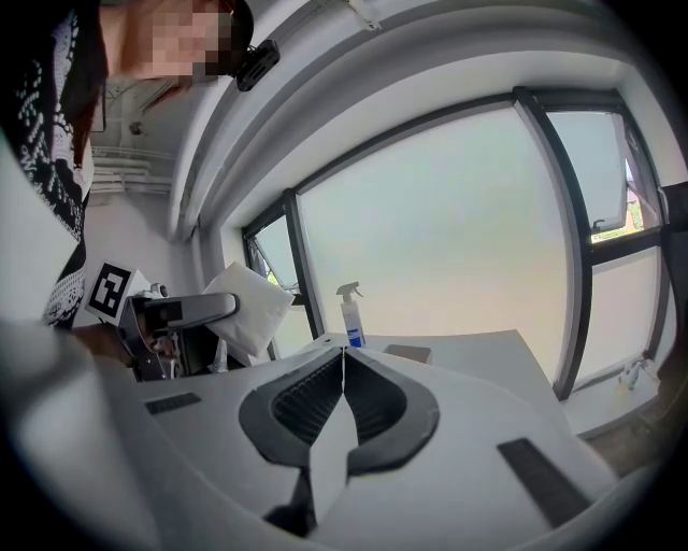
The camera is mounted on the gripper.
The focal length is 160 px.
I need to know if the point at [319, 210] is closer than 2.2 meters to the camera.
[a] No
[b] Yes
b

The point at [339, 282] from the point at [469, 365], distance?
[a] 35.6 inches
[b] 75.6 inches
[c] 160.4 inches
a

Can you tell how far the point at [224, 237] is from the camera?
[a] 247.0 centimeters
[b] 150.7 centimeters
b

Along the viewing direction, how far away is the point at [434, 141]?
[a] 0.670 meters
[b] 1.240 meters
a

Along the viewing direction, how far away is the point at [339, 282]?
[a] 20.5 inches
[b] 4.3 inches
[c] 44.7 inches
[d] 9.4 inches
c

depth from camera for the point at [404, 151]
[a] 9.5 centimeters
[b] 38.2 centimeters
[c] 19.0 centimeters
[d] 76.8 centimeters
d

